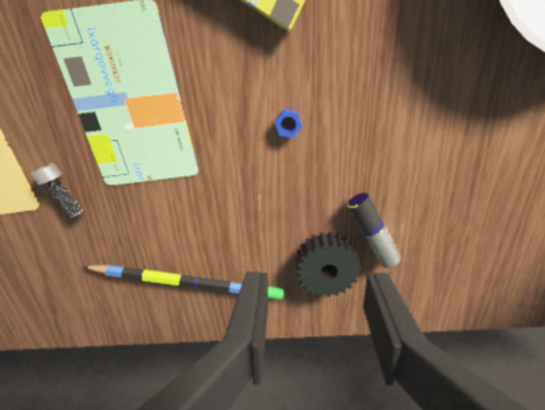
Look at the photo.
Say how far the point at (193, 103) is from the bolt at (57, 188).
roughly 4 inches
How far is the pencil at (176, 278) from the battery at (373, 230)?
roughly 5 inches
which one is more distant the pencil at (176, 278) or the nut at (284, 131)
the pencil
What's the depth to the gear at (327, 254)?
roughly 8 inches
How far does the camera sit from the battery at (373, 230)?
roughly 7 inches
